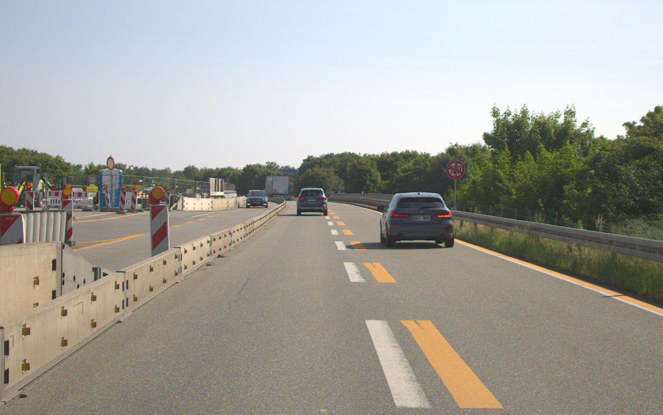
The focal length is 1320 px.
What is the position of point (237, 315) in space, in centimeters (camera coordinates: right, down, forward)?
(-111, 127, 1564)

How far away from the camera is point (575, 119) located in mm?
70220

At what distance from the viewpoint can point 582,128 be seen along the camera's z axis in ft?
226

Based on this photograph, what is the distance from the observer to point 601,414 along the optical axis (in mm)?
9045

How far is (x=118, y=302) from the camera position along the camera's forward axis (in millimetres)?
13828

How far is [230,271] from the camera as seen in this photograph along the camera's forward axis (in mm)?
23798

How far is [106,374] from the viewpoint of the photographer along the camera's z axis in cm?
1081

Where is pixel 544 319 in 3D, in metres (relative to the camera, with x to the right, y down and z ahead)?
(2.51, 1.31, 15.50)

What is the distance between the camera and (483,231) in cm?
3943

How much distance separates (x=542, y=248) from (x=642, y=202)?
9015 mm

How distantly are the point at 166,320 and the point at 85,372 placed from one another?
4102 mm

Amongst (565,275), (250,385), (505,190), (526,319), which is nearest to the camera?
(250,385)

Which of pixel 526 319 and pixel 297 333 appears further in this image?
pixel 526 319

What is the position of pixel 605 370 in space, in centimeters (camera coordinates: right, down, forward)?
(232, 138, 1119)

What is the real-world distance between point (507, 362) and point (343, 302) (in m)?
5.99

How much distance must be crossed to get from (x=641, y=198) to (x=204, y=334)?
25591mm

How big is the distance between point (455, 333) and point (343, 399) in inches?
183

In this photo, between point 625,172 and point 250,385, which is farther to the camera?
point 625,172

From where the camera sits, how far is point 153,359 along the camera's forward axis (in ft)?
38.5

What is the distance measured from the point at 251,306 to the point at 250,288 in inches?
117

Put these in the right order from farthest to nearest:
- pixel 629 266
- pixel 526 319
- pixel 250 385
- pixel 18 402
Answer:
pixel 629 266 → pixel 526 319 → pixel 250 385 → pixel 18 402

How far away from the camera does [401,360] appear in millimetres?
11741

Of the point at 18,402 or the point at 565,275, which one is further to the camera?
the point at 565,275
